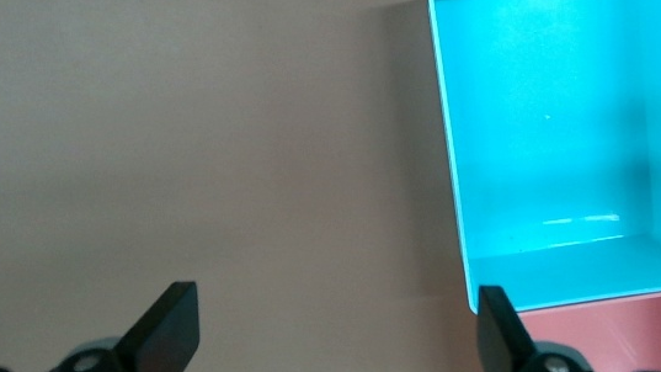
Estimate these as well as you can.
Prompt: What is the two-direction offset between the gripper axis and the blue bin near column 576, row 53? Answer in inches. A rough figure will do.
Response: 9 in to the right and 4 in up

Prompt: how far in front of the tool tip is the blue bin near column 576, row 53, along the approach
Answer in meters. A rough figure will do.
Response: roughly 0.37 m

